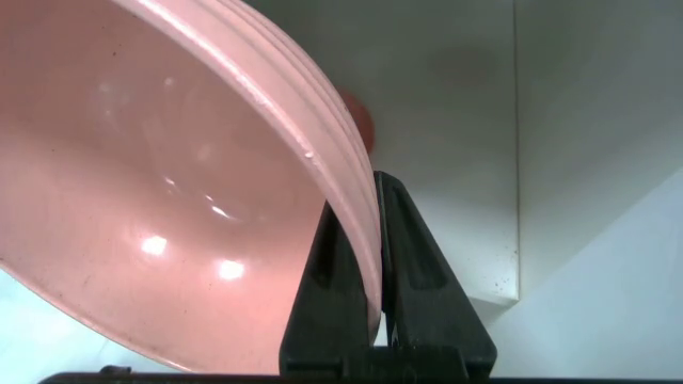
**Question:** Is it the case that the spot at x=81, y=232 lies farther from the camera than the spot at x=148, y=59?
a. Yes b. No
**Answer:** a

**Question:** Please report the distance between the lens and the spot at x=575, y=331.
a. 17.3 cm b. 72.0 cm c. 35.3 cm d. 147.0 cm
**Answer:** a

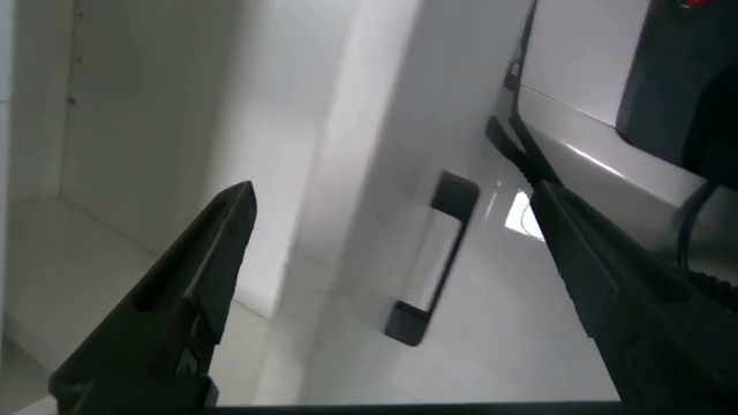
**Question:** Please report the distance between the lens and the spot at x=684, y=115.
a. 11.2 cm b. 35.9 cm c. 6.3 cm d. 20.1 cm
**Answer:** b

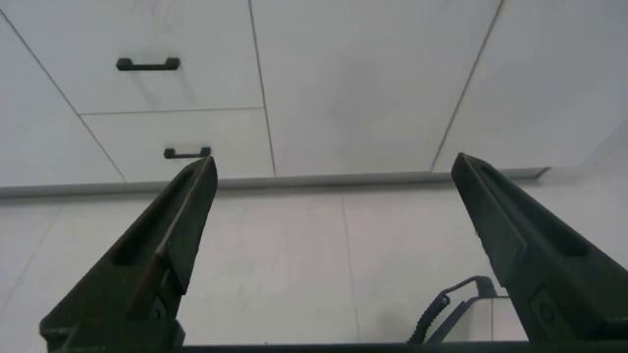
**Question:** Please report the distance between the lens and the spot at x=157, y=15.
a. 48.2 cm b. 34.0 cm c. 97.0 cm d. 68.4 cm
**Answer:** a

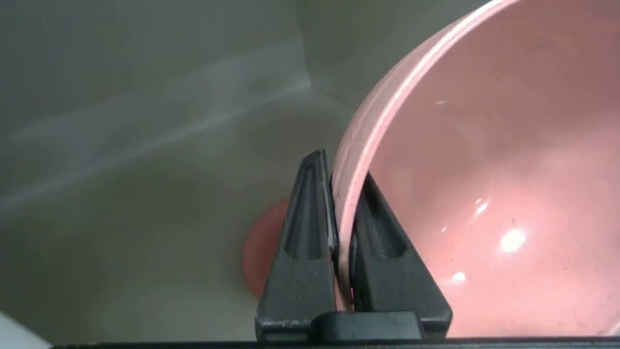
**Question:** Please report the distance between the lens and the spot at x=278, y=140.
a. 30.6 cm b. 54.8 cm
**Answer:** b

